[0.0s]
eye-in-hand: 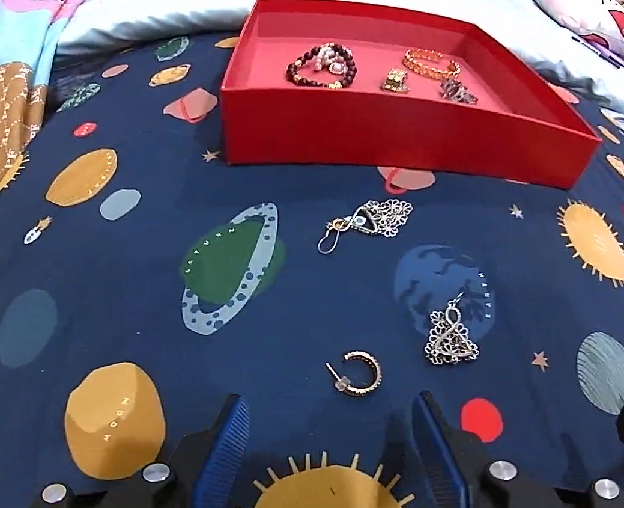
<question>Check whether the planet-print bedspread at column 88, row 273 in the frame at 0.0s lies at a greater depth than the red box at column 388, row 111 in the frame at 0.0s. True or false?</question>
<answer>False.</answer>
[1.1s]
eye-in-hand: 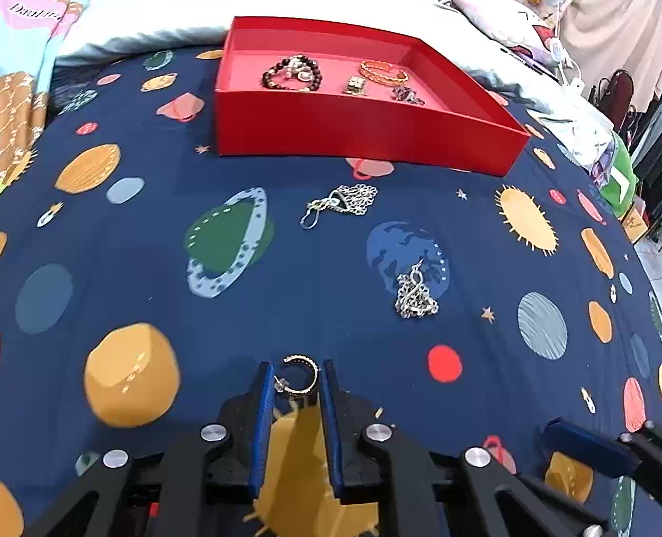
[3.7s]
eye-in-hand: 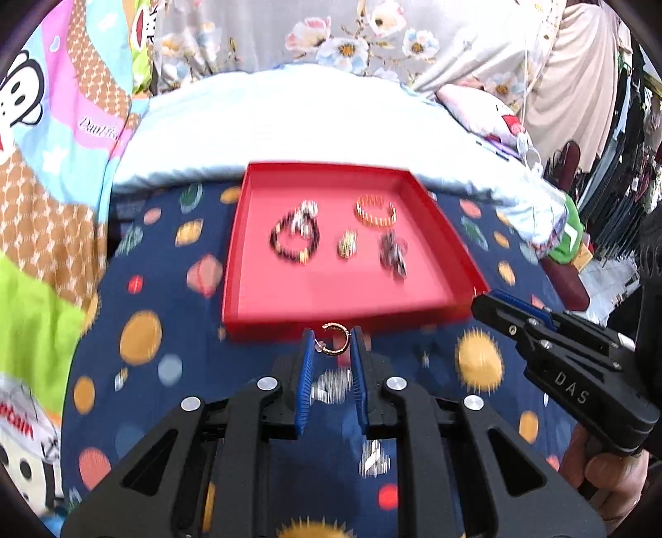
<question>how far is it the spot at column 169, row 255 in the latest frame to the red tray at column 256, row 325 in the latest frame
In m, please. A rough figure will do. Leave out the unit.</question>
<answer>0.17</answer>
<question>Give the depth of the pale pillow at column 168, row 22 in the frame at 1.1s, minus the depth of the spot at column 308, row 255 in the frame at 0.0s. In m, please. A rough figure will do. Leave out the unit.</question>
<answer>0.12</answer>
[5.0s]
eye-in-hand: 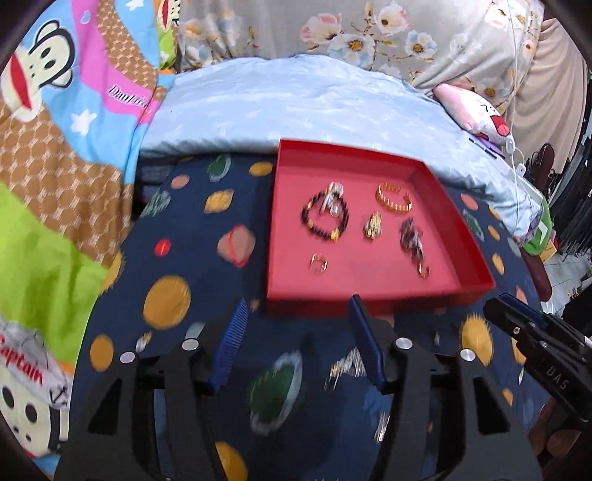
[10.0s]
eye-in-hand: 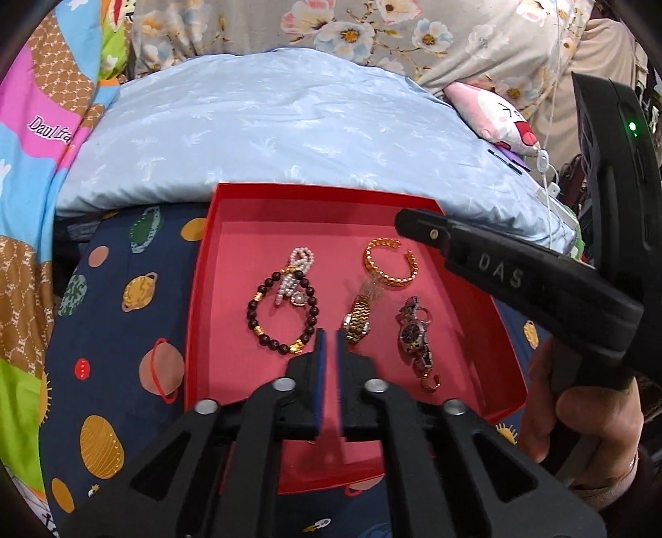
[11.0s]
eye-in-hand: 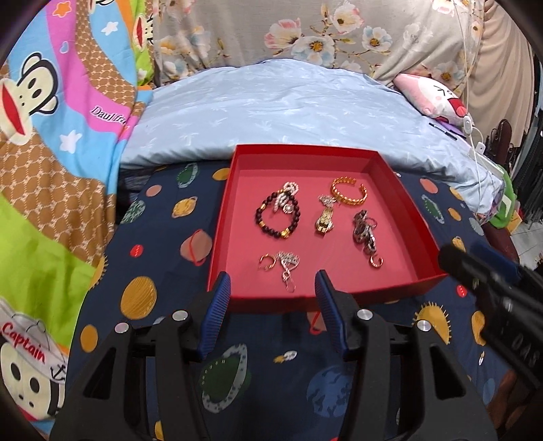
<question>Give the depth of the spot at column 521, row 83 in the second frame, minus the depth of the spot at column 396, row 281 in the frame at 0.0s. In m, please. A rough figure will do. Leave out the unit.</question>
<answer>0.28</answer>
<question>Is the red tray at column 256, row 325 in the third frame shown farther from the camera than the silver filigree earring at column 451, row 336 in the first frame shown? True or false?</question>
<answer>True.</answer>
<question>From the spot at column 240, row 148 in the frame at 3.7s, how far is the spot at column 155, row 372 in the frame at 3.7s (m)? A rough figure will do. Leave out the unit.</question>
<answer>0.34</answer>
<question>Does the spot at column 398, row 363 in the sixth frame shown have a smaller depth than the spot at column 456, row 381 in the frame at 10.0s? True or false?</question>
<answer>True.</answer>
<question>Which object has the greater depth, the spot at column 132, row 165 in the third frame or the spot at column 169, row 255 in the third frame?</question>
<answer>spot at column 132, row 165 in the third frame</answer>
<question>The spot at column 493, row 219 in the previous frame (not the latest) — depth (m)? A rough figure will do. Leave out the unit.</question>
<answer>0.37</answer>
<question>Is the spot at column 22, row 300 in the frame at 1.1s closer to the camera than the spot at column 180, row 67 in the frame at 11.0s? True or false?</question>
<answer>True.</answer>
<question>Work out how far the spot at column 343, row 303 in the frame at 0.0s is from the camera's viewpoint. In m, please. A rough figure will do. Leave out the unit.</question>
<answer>0.15</answer>
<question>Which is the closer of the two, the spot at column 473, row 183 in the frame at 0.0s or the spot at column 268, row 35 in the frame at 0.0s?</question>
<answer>spot at column 473, row 183 in the frame at 0.0s</answer>
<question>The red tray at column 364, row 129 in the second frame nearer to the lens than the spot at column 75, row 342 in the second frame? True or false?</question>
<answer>False.</answer>
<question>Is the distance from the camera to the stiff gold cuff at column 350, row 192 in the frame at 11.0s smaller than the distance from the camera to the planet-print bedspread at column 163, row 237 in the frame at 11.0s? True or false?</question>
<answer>False.</answer>
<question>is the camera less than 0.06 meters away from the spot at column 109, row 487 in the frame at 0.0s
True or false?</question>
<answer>False.</answer>
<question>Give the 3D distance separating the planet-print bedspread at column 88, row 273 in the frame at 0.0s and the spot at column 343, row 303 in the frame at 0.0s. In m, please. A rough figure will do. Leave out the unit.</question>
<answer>0.12</answer>
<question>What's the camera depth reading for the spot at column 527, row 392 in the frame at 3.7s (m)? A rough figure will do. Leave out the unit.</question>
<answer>0.20</answer>
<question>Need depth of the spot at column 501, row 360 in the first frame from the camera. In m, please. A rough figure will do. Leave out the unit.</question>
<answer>0.14</answer>
